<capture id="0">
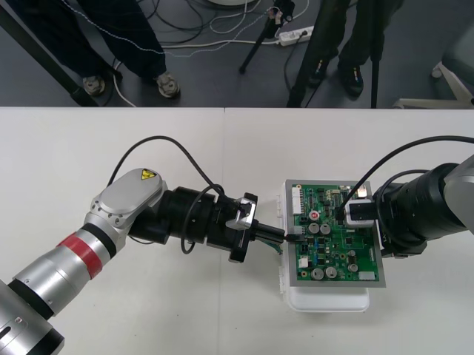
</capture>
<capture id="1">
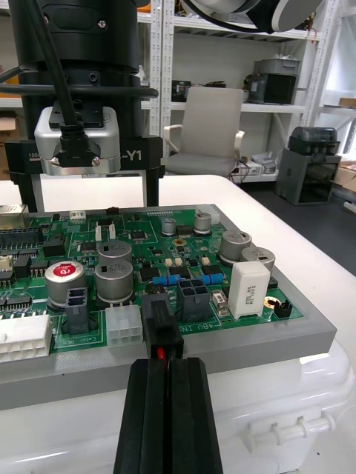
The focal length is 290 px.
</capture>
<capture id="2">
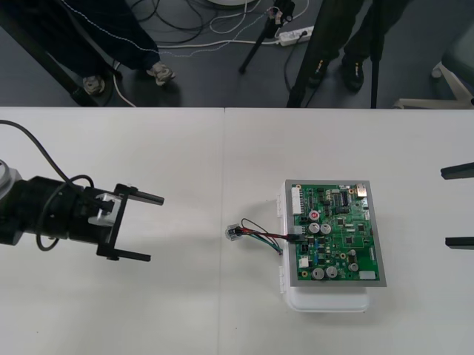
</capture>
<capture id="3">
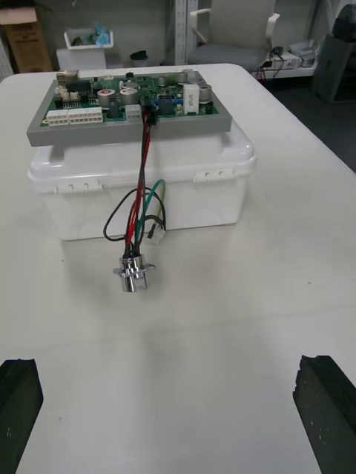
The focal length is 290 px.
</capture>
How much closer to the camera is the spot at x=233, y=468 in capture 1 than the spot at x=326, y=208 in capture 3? 24.4 centimeters.
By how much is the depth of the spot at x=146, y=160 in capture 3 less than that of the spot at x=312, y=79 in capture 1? 223.3 centimeters.
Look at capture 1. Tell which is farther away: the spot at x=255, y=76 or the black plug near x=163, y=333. The spot at x=255, y=76.
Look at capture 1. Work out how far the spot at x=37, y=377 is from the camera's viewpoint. ~10.2 centimeters.
